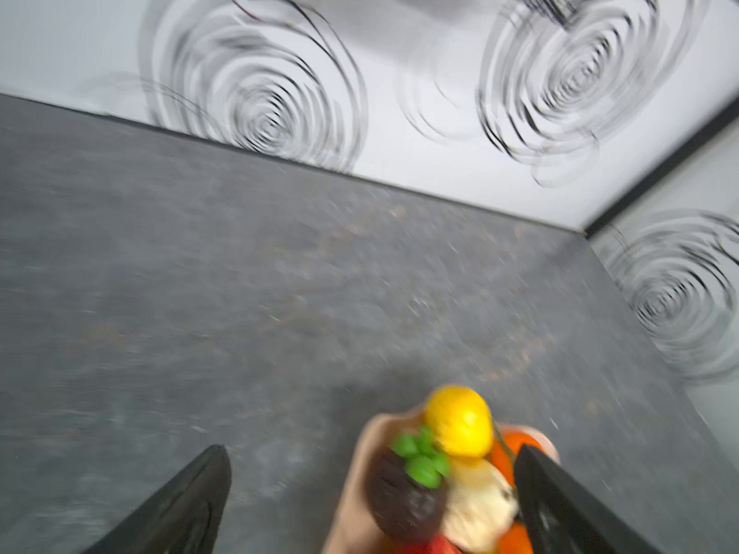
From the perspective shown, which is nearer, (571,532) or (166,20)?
(571,532)

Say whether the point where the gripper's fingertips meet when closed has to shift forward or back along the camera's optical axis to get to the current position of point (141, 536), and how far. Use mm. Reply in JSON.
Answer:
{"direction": "back", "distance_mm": 33}

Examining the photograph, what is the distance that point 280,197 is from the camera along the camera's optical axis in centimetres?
45.3

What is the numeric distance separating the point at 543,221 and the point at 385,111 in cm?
46.0

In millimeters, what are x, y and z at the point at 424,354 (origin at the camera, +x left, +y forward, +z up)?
(-69, 385, -91)

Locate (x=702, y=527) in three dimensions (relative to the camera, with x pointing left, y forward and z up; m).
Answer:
(-0.427, 0.384, -0.300)

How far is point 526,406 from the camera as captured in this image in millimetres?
394

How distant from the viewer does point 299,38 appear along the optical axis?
1.404 feet

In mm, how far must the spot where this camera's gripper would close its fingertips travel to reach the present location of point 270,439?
221

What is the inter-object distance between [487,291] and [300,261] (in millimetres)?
297

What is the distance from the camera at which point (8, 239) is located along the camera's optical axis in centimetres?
29.7

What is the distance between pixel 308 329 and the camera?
35.0cm

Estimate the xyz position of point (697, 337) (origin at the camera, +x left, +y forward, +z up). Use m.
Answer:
(-0.615, 0.568, -0.105)

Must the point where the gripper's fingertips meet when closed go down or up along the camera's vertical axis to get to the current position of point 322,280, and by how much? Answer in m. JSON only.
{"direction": "up", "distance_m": 0.048}

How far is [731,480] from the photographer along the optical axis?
450 mm

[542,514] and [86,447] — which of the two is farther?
[86,447]

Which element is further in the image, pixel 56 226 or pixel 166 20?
pixel 166 20

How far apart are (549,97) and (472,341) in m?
0.41

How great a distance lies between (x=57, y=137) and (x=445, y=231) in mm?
542

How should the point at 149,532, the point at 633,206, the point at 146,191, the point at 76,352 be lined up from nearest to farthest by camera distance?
the point at 149,532 → the point at 76,352 → the point at 146,191 → the point at 633,206

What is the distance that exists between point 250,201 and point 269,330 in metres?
0.19

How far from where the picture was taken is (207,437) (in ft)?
0.86

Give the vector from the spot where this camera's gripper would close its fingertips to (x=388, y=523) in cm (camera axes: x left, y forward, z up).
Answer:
(-1.3, 11.3, -10.3)

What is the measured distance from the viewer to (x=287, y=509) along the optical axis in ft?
0.83

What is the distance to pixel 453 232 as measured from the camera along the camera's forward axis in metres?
0.55

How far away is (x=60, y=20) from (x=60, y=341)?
37.9cm

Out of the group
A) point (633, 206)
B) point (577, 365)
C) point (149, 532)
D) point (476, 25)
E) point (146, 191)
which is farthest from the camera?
point (633, 206)
